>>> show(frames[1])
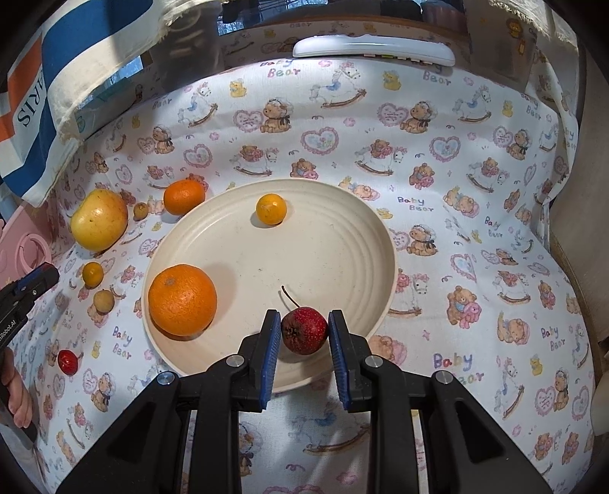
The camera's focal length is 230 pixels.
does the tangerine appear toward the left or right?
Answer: left
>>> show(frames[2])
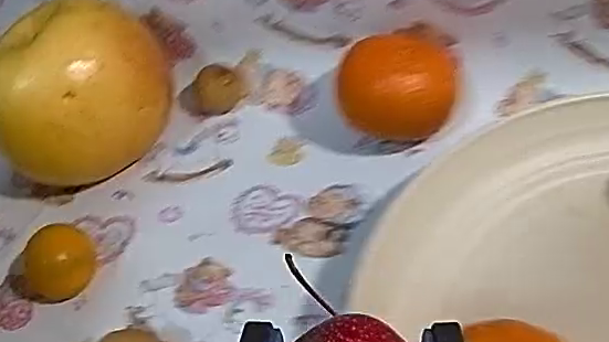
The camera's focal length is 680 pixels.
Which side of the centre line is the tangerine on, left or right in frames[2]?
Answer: right
